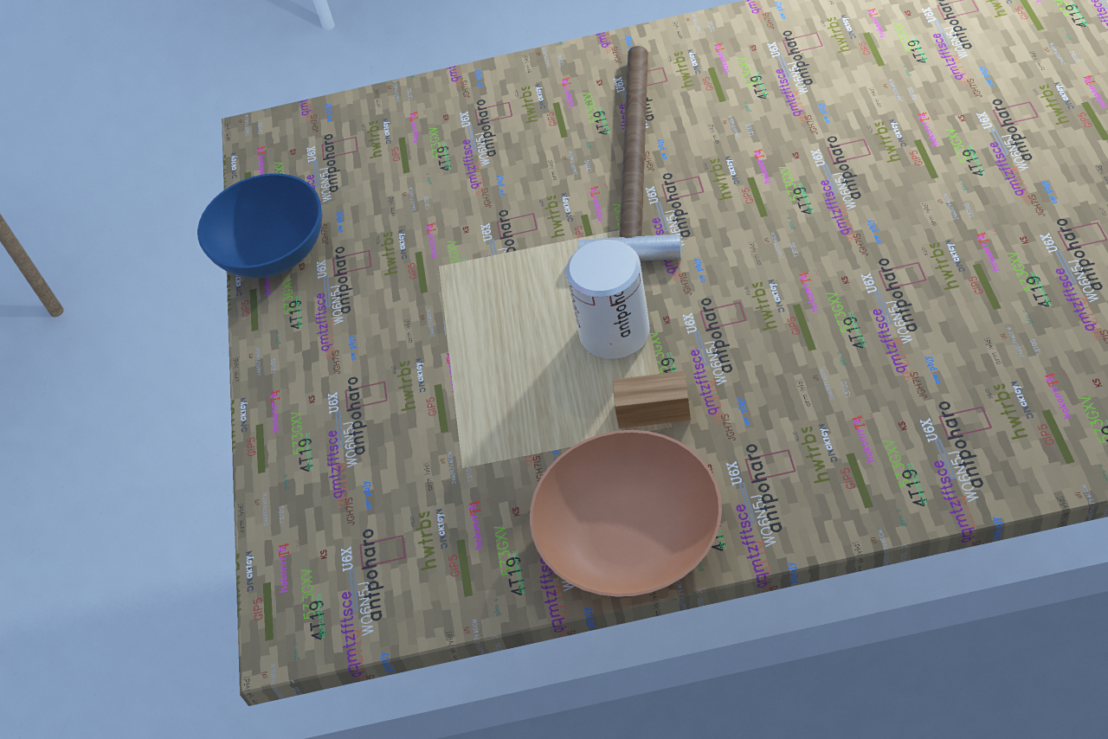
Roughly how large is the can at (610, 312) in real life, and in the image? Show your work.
True size ≈ 12.4 cm
Opposite edges: (598, 241), (618, 358)
Size in the image = sqrt((618 - 598)^2 + (358 - 241)^2) = 119 px
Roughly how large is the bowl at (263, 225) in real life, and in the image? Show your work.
True size ≈ 14.1 cm
Opposite edges: (199, 242), (321, 211)
Size in the image = sqrt((321 - 199)^2 + (242 - 211)^2) = 126 px
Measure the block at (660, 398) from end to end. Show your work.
True size ≈ 7.1 cm
Opposite edges: (615, 404), (687, 395)
Size in the image = sqrt((687 - 615)^2 + (404 - 395)^2) = 73 px
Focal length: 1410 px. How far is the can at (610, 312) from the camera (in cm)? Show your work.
Distance from the camera = focal length * true size / size in the image = 1410 * 12.4 / 119 = 146.9 cm
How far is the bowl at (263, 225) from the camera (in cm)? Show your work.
Distance from the camera = focal length * true size / size in the image = 1410 * 14.1 / 126 = 157.8 cm
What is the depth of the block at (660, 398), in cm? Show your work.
Distance from the camera = focal length * true size / size in the image = 1410 * 7.1 / 73 = 137.1 cm
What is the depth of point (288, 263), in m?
1.558
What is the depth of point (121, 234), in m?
2.894
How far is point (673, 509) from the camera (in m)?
1.340
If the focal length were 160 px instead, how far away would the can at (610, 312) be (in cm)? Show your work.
Distance from the camera = focal length * true size / size in the image = 160 * 12.4 / 119 = 16.7 cm
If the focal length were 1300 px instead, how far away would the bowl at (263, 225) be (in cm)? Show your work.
Distance from the camera = focal length * true size / size in the image = 1300 * 14.1 / 126 = 145.5 cm
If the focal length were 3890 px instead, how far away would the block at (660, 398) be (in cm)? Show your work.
Distance from the camera = focal length * true size / size in the image = 3890 * 7.1 / 73 = 378.3 cm
